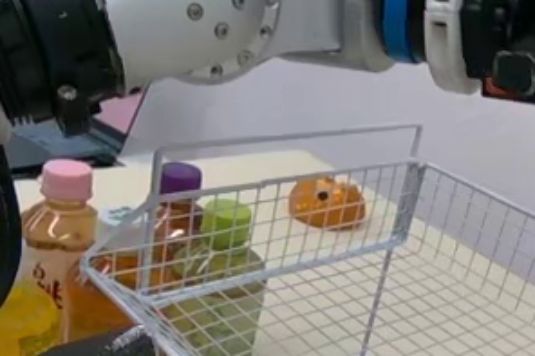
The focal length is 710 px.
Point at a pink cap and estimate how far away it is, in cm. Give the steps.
Pixel: (65, 183)
Edges: (40, 181), (93, 181)
Apparent size = 93 - 40 = 53 px
Real size ≈ 2.9 cm
Distance = focal length × real size / apparent size = 710 × 2.9 / 53 = 38.8 cm
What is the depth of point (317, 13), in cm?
25.6
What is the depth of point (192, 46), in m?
0.247
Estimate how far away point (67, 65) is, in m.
0.232
